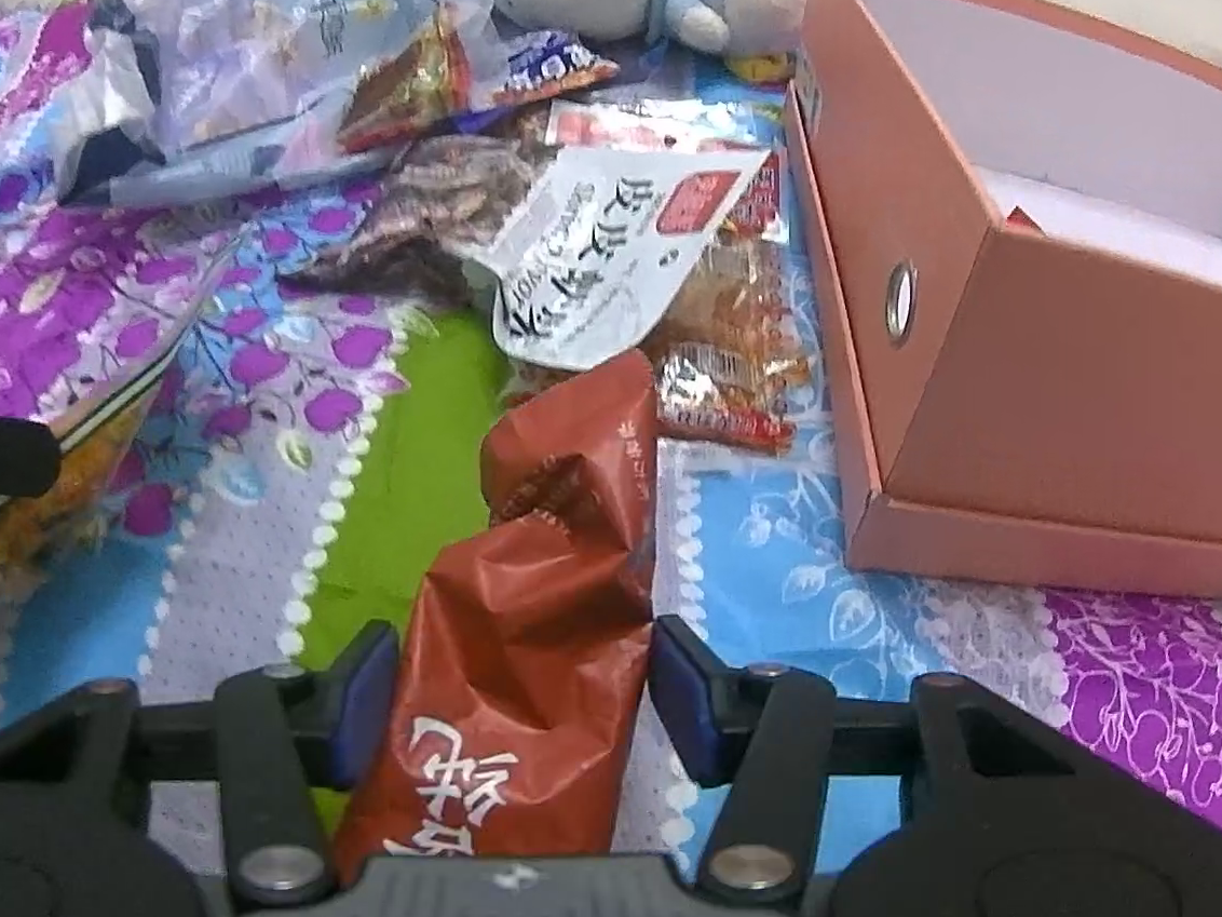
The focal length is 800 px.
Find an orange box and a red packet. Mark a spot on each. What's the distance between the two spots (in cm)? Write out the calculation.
Orange box: at (1080, 415), depth ≈ 17.0 cm
Red packet: at (552, 578), depth ≈ 13.8 cm
Difference in the image plane ≈ 14.2 cm
Depth difference = 17.0 − 13.8 = 3.2 cm
Total distance = √(difference in the image plane² + depth difference²) = √(14.2² + 3.2²) = 14.6 cm
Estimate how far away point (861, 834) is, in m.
0.158
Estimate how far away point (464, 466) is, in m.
0.258
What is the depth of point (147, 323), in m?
0.306
